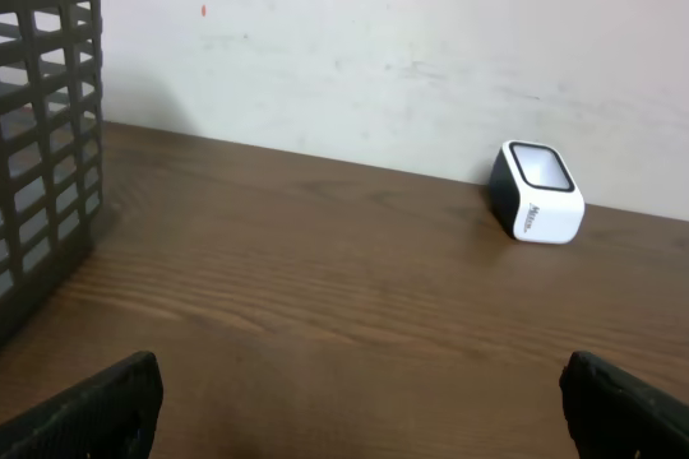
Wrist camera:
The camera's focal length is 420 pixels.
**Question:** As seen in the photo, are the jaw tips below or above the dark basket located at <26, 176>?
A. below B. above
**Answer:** A

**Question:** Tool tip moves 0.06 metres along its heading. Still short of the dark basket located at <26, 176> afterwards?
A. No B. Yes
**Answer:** B

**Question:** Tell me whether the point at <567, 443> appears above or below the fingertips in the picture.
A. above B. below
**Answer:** B

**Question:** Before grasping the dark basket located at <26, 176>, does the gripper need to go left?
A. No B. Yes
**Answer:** B

